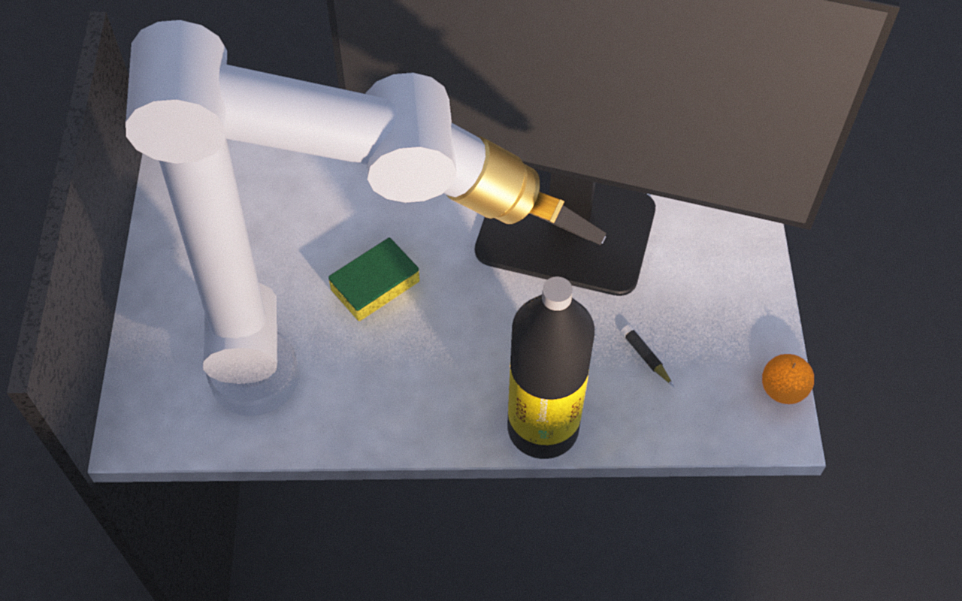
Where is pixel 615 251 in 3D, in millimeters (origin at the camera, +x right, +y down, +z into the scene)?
(177, -65, 1605)

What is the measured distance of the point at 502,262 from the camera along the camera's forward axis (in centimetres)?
159.5

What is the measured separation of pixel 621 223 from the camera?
5.343ft

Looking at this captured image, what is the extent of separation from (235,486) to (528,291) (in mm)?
1006

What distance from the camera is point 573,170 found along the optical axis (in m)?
1.516

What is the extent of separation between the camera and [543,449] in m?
1.435

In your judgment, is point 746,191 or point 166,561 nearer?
point 746,191

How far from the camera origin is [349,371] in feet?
4.987

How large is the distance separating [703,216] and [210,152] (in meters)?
0.788

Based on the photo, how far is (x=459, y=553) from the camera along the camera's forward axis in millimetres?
2321

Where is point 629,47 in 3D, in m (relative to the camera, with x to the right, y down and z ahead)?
(0.160, -0.273, 1.313)

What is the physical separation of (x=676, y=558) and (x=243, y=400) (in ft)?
3.751

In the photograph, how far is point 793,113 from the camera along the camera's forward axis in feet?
4.359

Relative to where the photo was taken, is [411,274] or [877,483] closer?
[411,274]

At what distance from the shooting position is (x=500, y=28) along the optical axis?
1.343 meters

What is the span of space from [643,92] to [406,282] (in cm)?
40.2

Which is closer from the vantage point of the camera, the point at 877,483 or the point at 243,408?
the point at 243,408
